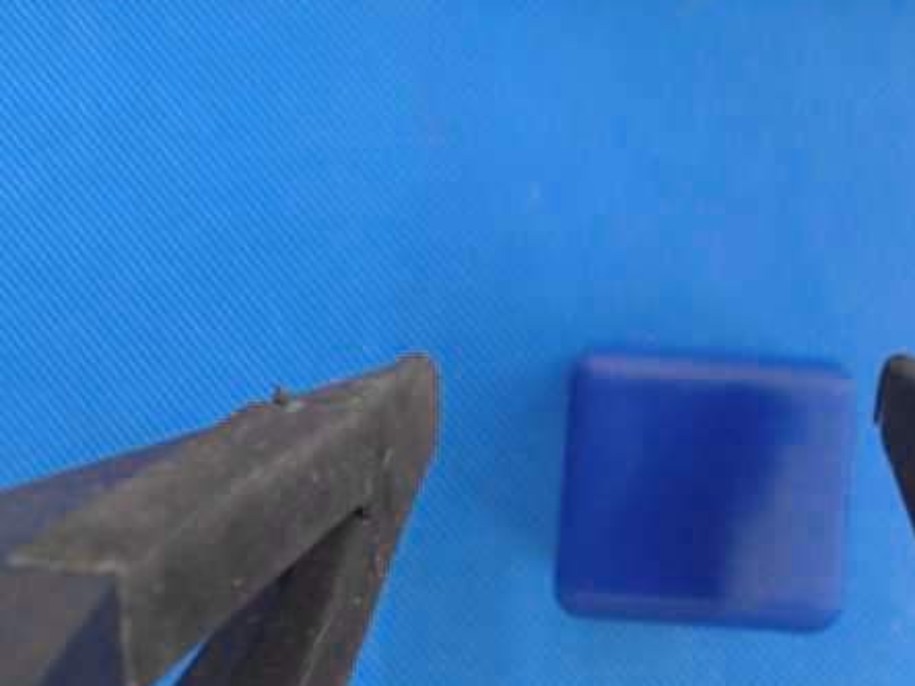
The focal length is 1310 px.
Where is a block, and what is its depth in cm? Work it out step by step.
Pixel: (705, 493)
Endpoints: (562, 481), (848, 499)
Apparent size = √((848 − 562)² + (499 − 481)²) = 287 px
True size ≈ 4.0 cm
Distance = focal length × true size / apparent size = 1310 × 4.0 / 287 = 18.3 cm
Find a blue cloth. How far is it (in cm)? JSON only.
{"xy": [660, 161], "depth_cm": 22.4}
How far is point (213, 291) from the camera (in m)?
0.219
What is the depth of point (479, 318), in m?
0.221
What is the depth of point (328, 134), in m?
0.221
